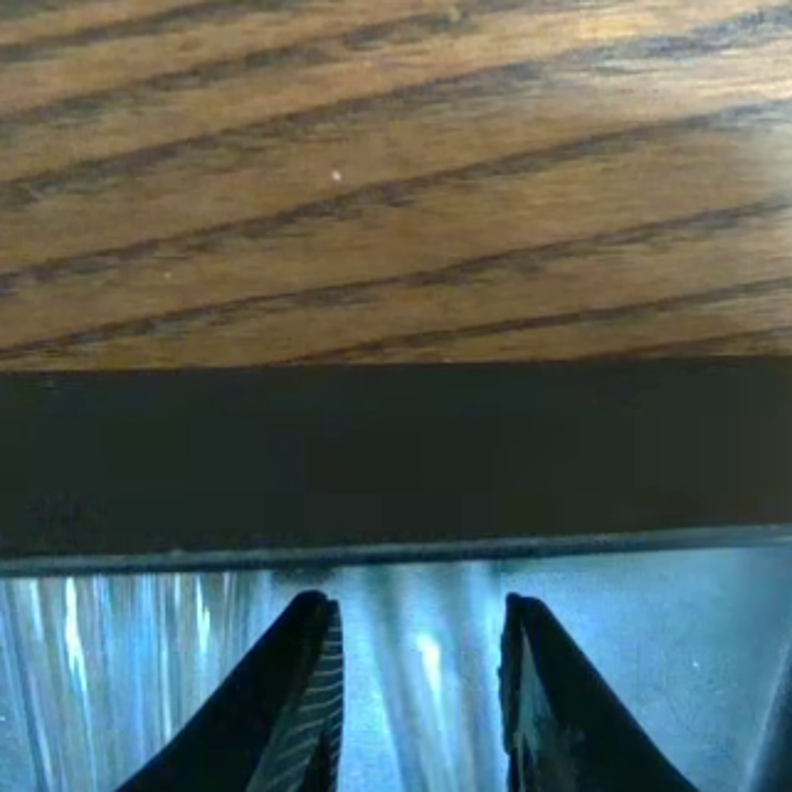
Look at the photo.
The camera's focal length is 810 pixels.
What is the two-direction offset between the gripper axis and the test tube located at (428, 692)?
0.00 meters to the right, 0.02 meters down
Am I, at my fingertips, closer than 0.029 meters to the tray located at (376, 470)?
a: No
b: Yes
a
